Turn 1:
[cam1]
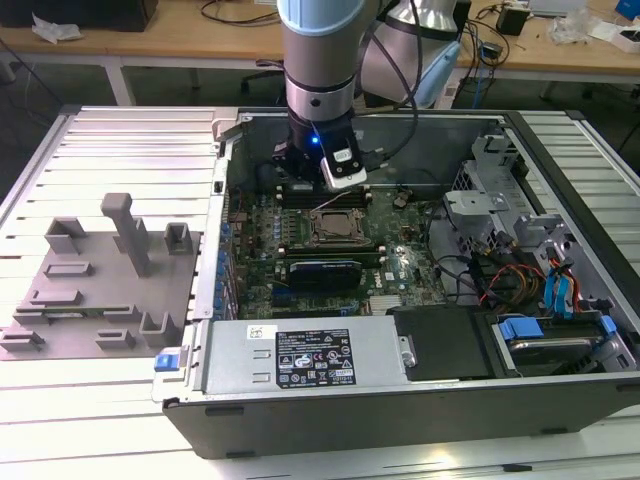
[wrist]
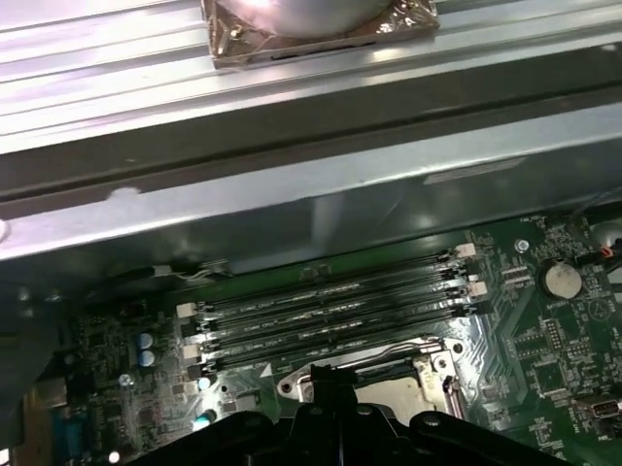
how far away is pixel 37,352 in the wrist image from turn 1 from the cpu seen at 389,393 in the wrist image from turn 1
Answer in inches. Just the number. 6.3
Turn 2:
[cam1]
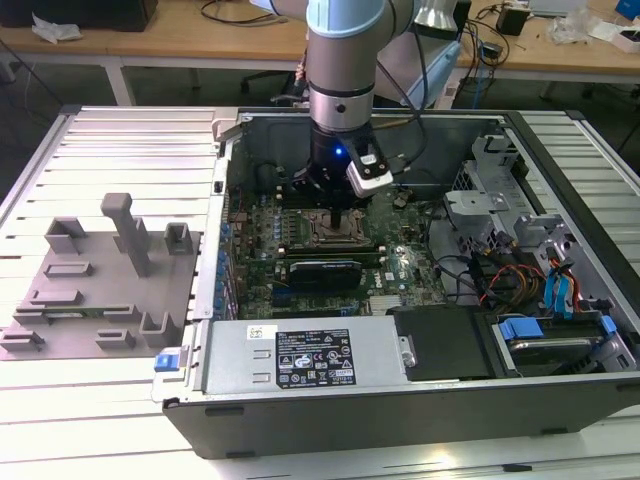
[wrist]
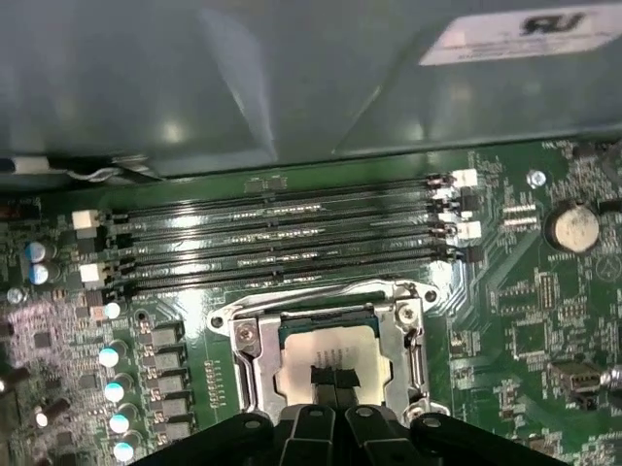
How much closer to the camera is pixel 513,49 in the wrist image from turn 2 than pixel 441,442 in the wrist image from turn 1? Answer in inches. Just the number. 1.6
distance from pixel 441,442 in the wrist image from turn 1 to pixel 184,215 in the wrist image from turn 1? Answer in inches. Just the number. 3.5
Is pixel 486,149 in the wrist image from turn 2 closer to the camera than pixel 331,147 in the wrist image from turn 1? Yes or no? No.
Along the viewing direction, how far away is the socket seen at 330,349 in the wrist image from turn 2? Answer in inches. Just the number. 6.5
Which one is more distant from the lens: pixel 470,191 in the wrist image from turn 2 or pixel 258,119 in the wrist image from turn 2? pixel 470,191 in the wrist image from turn 2
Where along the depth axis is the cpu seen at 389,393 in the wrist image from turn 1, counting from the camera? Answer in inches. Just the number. 7.8
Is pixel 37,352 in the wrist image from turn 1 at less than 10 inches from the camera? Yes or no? Yes.
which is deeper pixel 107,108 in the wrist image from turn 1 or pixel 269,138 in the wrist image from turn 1 pixel 107,108 in the wrist image from turn 1
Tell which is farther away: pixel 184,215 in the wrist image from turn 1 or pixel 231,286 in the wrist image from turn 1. pixel 231,286 in the wrist image from turn 1
